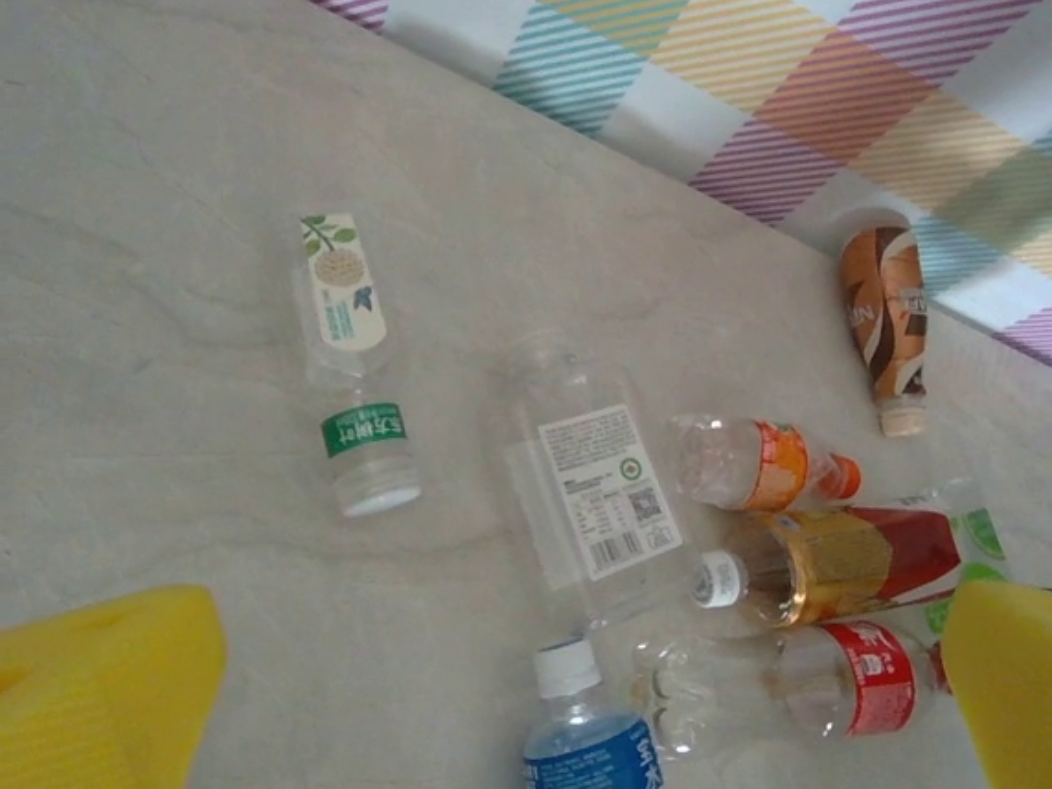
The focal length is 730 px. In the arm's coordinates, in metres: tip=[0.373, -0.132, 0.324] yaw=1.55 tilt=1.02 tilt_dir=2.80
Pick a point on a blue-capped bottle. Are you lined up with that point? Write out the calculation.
Blue-capped bottle: pixel (587, 743)
Spot straight below the gripper: (285, 701)
Offset right in the image ~ 0.126 m
Offset up in the image ~ -0.018 m
Image right, in the arm's axes = (cos(yaw), sin(yaw)) = (cos(1.55), sin(1.55)) = (0.021, 1.000)
Image up, in the arm's axes = (-sin(yaw), cos(yaw)) = (-1.000, 0.021)
Move = offset right * image right + offset up * image up = 0.126 * (0.021, 1.000) + (-0.018) * (-1.000, 0.021) = (0.021, 0.126) m
Target = tip + move = (0.373, -0.132) + (0.021, 0.126) = (0.394, -0.006) m
Length of the move = sqrt(0.021**2 + 0.126**2) = 0.128 m
Lined up (within 0.02 m)? 0.128 >= 0.02, so no
